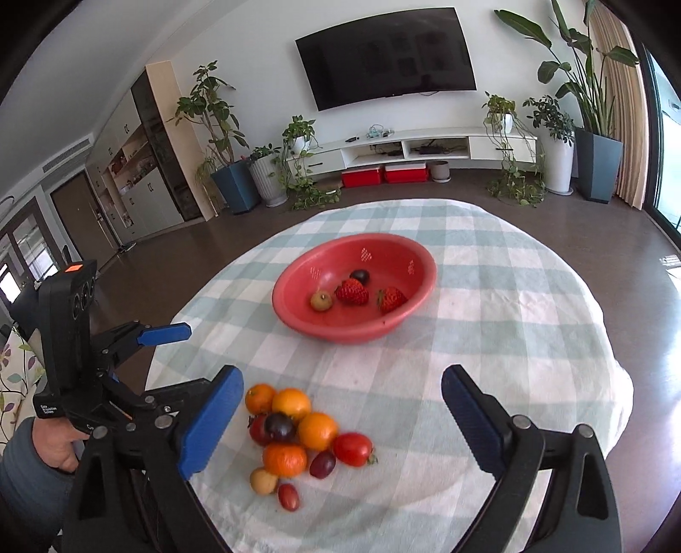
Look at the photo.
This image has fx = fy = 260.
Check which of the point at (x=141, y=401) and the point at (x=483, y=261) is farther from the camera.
point at (x=483, y=261)
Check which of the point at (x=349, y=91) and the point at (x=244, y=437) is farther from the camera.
point at (x=349, y=91)
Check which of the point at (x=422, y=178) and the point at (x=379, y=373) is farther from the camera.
point at (x=422, y=178)
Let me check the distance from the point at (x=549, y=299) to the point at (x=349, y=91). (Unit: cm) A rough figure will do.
221
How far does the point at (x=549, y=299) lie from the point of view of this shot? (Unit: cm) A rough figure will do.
26
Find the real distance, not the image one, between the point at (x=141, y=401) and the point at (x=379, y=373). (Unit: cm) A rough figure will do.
22
